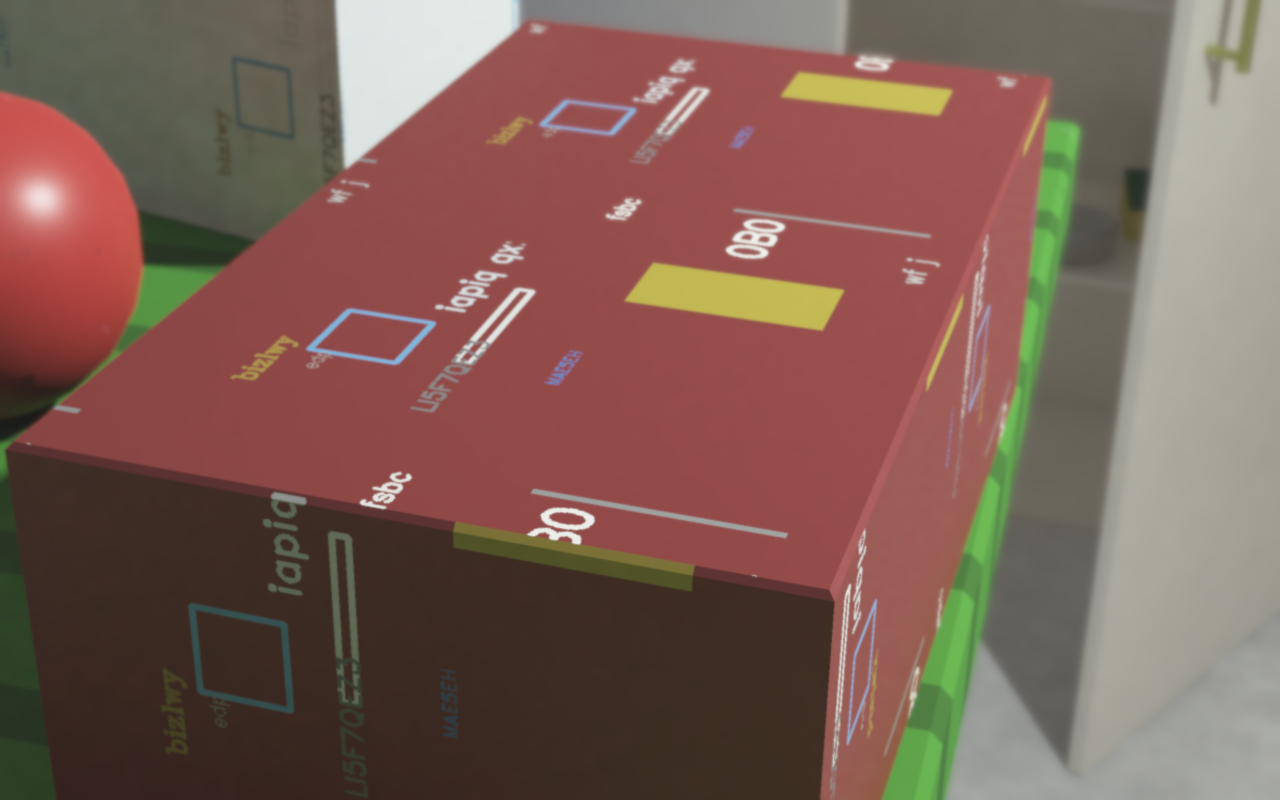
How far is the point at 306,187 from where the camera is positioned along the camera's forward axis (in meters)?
0.44

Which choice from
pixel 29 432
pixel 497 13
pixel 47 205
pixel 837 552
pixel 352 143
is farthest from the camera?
pixel 497 13

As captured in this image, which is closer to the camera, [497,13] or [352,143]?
[352,143]

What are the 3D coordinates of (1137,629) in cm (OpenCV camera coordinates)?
(43.0, 19.8, 176.6)

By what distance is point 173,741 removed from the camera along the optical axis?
0.25 m

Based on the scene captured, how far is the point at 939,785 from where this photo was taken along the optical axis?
1.001 ft

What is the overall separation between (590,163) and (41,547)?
0.374ft

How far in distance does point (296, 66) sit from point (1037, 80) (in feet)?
0.51

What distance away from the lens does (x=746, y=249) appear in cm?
29.2

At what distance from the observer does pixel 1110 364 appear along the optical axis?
2338 mm

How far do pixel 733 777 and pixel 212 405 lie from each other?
3.05 inches

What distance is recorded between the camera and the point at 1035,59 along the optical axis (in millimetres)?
2210

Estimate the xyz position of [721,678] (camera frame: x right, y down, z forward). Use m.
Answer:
(0.009, 0.030, 0.222)

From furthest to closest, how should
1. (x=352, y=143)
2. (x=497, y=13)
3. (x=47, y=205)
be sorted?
(x=497, y=13), (x=352, y=143), (x=47, y=205)

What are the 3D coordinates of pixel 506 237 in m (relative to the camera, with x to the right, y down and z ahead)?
(-0.019, -0.023, 0.295)

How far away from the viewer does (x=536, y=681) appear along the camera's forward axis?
0.23 m

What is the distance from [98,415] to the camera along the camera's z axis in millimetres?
245

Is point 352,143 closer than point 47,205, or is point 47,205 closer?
point 47,205

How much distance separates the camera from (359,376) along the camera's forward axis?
25.5 cm

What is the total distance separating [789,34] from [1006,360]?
151.8cm

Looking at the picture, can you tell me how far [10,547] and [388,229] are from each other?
9.3cm

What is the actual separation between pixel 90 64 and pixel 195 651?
0.798ft

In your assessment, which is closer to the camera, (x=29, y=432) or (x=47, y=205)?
(x=29, y=432)
